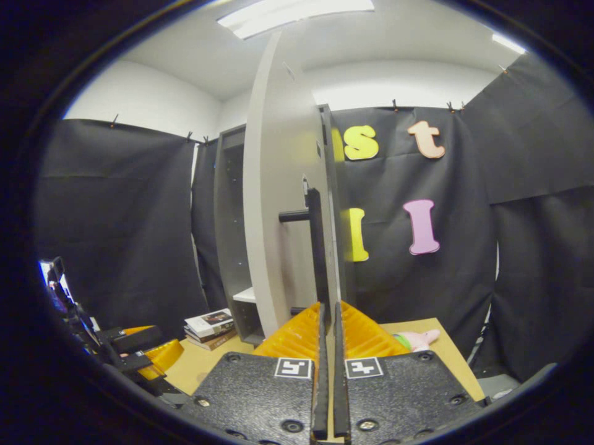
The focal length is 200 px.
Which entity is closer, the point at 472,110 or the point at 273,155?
the point at 273,155

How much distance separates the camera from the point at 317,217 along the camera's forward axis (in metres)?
0.15

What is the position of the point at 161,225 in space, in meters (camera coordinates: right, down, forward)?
(-0.714, 0.014, 0.863)

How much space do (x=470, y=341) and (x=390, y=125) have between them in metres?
1.51

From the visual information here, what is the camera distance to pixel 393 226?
0.87m

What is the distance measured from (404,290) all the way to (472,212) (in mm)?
560

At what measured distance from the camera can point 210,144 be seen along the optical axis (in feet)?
3.29

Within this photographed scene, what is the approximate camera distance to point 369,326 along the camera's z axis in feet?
0.31

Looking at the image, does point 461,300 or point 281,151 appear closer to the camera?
point 281,151

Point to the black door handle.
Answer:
(315, 247)

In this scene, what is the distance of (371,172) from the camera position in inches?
36.74

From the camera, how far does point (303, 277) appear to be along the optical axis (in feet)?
0.65

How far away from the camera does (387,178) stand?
2.923 feet

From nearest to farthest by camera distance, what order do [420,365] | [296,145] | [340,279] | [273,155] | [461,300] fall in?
[420,365] < [273,155] < [296,145] < [340,279] < [461,300]

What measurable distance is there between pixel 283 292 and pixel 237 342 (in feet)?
2.61

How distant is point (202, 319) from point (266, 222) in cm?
86.7

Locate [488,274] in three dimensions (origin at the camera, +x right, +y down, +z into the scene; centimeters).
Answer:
(92.5, 29.4, 59.6)

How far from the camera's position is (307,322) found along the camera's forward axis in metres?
0.11
